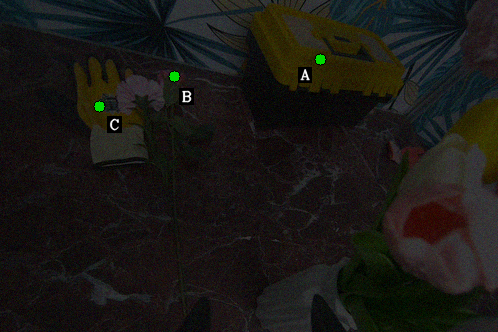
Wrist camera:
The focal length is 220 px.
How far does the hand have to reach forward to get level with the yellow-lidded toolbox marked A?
Around 376 millimetres to go.
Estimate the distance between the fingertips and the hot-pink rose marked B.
Roughly 430 millimetres.
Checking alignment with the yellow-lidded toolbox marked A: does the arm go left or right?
Right!
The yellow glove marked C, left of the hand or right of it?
My answer: left.
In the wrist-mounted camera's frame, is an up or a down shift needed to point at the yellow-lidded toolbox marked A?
Go up.
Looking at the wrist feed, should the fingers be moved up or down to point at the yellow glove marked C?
I'd say up.
